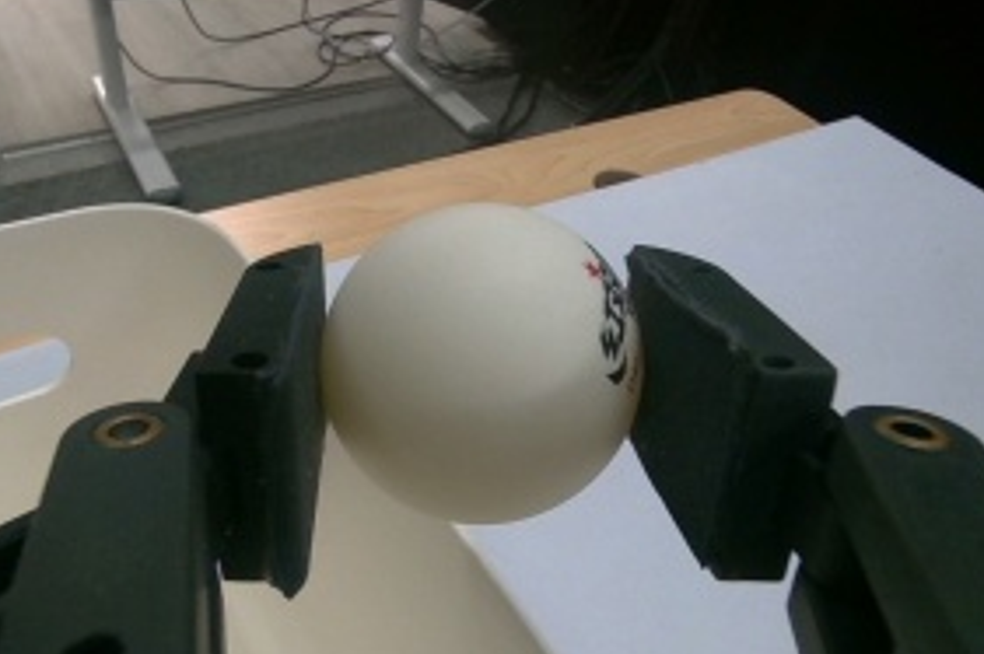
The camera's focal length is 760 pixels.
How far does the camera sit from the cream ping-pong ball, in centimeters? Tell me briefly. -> About 9.3 centimeters.
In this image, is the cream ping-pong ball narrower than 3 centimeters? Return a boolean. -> False
